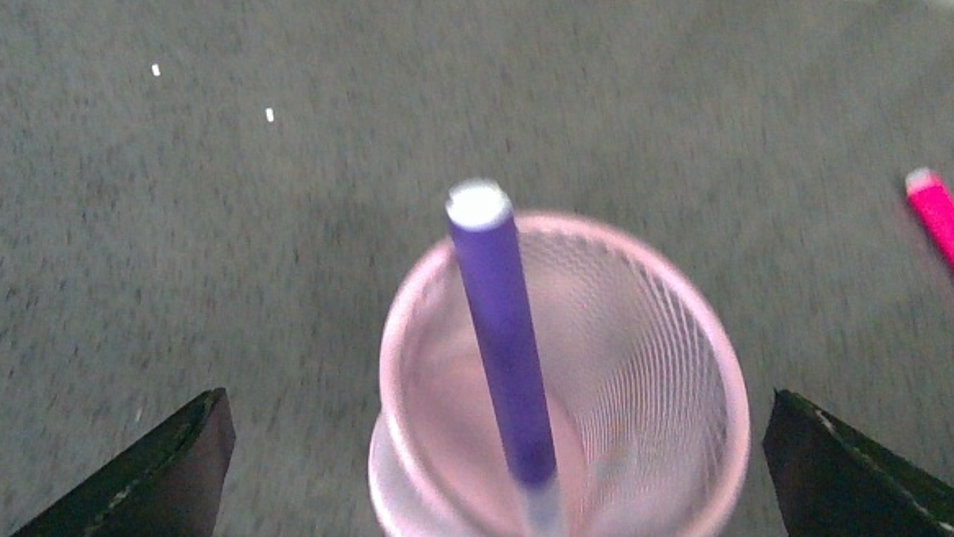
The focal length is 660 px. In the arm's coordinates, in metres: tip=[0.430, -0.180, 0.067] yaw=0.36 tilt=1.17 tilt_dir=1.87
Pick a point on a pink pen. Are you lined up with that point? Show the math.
Pink pen: pixel (931, 200)
Where the gripper would land if lowered straight down: (446, 495)
Error right in the image ≈ 0.273 m
Error up in the image ≈ 0.194 m
Image right, in the arm's axes = (cos(yaw), sin(yaw)) = (cos(0.36), sin(0.36)) = (0.936, 0.352)
Image up, in the arm's axes = (-sin(yaw), cos(yaw)) = (-0.352, 0.936)
Move = error right × image right + error up × image up = 0.273 × (0.936, 0.352) + 0.194 × (-0.352, 0.936) = (0.187, 0.278) m
Target = tip + move = (0.430, -0.180) + (0.187, 0.278) = (0.617, 0.098) m
Distance to move = √(0.187² + 0.278²) = 0.335 m
Lined up (within 0.02 m)? 0.335 ≥ 0.02, so no
